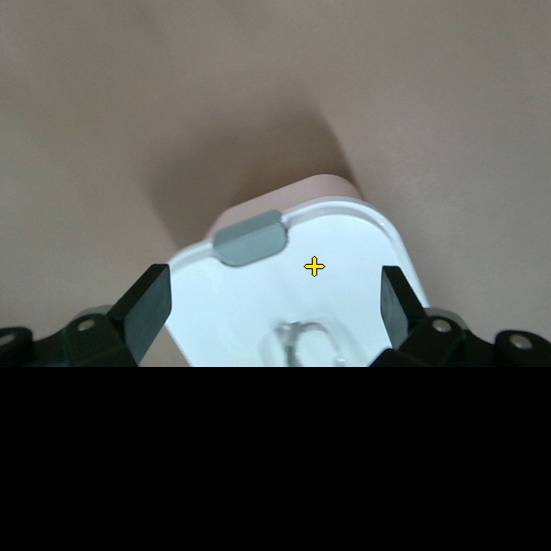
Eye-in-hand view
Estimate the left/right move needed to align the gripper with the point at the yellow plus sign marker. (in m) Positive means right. 0.024
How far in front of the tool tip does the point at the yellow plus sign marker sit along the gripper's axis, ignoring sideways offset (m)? 0.144
